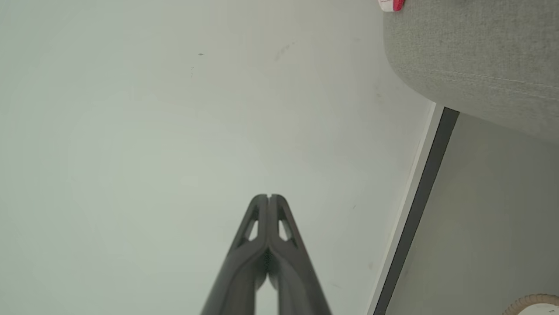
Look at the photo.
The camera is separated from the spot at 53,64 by 22 in.
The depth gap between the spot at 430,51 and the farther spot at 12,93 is 12 in.
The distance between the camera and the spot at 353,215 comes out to 30 in.
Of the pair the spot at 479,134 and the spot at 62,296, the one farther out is the spot at 62,296.
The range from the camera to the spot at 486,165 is 23 in.
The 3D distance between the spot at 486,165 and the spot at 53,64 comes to 36 in.
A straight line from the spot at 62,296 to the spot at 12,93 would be 23 in long.
